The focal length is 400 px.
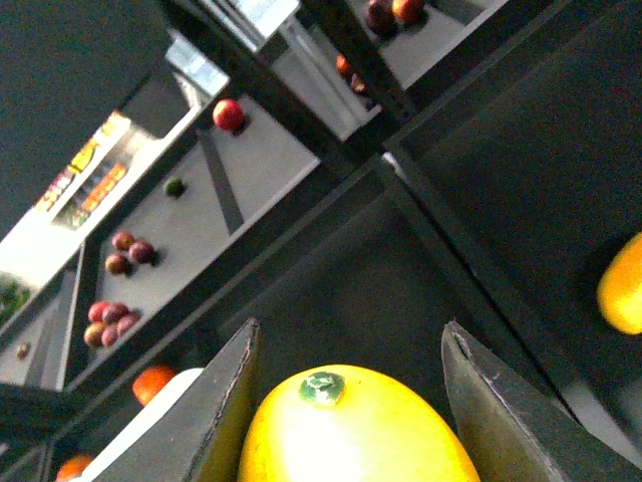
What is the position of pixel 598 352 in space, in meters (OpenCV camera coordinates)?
(0.326, 0.126, 0.465)

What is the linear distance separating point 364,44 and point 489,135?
0.862 feet

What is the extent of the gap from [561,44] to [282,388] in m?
0.79

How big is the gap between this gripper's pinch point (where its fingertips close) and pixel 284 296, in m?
0.74

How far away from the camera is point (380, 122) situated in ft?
2.66

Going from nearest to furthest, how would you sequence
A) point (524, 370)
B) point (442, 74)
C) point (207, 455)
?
point (207, 455) → point (524, 370) → point (442, 74)

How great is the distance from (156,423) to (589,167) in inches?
25.79

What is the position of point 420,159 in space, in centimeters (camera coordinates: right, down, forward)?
(19.0, -16.5, 75.9)

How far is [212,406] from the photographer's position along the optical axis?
0.224 ft

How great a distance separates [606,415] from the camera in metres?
0.40

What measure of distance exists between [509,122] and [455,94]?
0.10 meters

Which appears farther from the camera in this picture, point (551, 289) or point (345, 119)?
point (345, 119)

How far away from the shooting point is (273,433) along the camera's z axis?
0.247 feet

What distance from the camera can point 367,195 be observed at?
0.78 m

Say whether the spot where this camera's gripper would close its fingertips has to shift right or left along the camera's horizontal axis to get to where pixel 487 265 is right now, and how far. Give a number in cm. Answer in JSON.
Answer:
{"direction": "right", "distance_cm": 21.5}

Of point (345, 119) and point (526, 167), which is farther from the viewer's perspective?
point (345, 119)

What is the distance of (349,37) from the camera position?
23.88 inches

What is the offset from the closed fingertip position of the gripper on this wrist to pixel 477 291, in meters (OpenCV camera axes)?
(0.204, 0.039, 0.437)

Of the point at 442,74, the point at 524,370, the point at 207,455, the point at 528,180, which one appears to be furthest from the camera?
the point at 442,74

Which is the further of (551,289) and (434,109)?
(434,109)

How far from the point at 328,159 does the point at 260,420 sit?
2.353 feet

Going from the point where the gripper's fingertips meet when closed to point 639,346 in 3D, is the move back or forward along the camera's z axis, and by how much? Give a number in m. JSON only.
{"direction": "forward", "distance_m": 0.344}

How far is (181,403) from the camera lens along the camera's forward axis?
2.71 inches

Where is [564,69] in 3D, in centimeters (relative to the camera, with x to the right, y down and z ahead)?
(39.6, -28.6, 64.4)

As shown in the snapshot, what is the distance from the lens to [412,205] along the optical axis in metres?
0.66

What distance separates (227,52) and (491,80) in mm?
440

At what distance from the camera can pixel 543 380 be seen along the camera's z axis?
448mm
